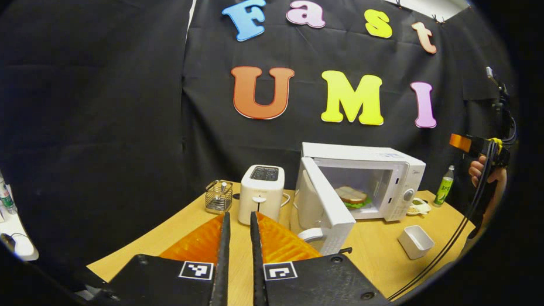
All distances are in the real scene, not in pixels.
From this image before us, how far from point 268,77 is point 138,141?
2.127ft

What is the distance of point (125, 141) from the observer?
1.748 ft

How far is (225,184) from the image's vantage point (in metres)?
0.551

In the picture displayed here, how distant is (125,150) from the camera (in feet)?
1.757

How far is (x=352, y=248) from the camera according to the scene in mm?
395

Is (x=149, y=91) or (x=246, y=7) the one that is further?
(x=246, y=7)

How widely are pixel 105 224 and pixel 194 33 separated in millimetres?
1098

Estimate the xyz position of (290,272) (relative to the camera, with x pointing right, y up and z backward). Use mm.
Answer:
(11, -63, -70)

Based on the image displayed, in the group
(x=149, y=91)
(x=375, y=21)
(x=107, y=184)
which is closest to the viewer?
(x=107, y=184)

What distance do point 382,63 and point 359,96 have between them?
0.883 ft

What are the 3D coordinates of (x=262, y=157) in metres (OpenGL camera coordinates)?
(-0.042, -0.022, -0.859)

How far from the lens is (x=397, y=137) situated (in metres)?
0.794

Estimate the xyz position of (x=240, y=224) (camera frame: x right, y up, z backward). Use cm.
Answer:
(-8.3, -23.6, -49.6)

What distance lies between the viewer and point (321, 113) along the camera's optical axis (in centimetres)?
82.2

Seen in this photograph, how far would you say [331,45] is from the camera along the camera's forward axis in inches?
29.62

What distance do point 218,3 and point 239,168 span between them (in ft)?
3.395

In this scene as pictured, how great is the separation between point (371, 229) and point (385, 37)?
1.047 m

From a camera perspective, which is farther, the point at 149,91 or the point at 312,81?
the point at 312,81

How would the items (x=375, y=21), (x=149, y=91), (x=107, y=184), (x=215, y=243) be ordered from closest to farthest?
(x=215, y=243) → (x=107, y=184) → (x=149, y=91) → (x=375, y=21)

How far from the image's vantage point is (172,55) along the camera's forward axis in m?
0.635

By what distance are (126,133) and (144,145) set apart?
0.106 metres

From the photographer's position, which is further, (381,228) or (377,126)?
(377,126)

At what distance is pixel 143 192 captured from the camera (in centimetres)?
63.9
